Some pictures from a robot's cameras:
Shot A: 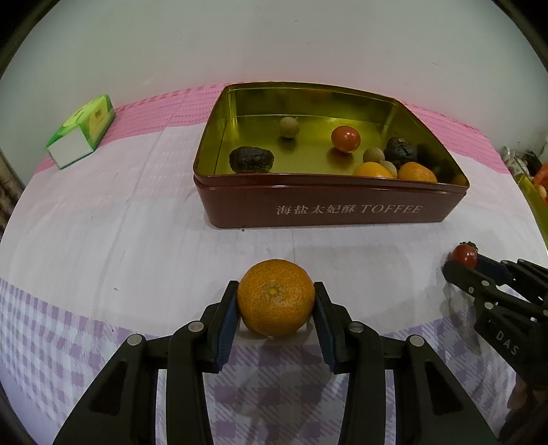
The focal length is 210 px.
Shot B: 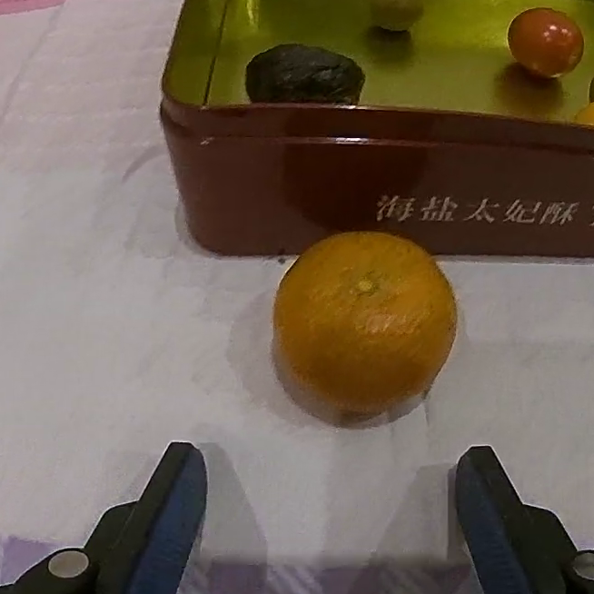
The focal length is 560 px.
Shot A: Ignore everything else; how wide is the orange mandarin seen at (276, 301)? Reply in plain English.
The width of the orange mandarin seen at (276, 301) is 3.8 cm.
